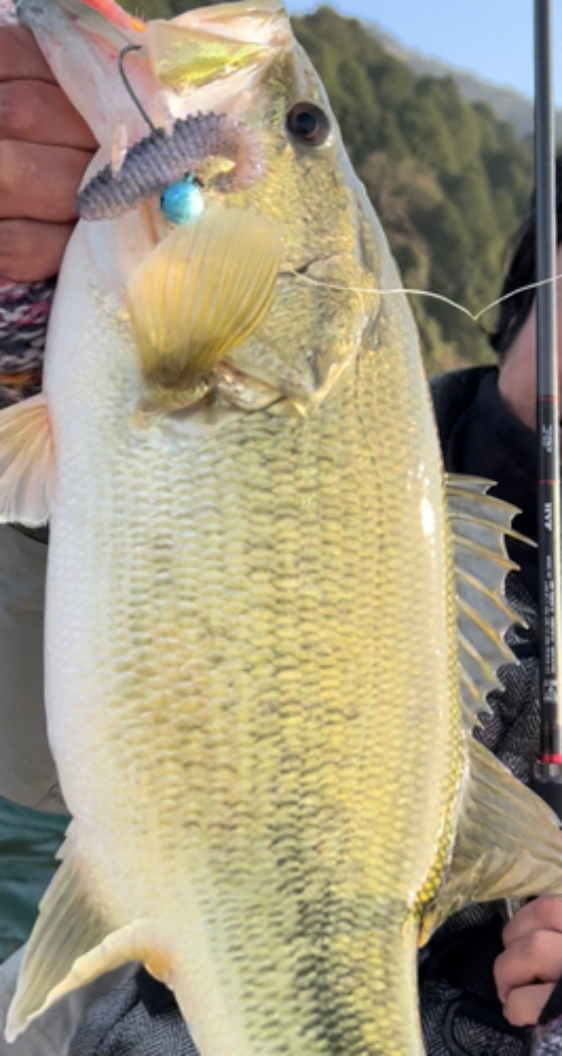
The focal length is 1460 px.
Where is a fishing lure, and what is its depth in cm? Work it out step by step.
Position in the image: (176, 165)
Edges: (79, 199), (256, 136)
Span in the image = sqrt((256 - 79)**2 + (199 - 136)**2) = 188 px
Physical span ~ 6.4 cm
Depth = focal length * physical span / span in the image = 1460 * 6.4 / 188 = 49.7 cm
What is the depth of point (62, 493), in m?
0.518
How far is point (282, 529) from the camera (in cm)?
52.1
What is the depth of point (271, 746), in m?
0.514
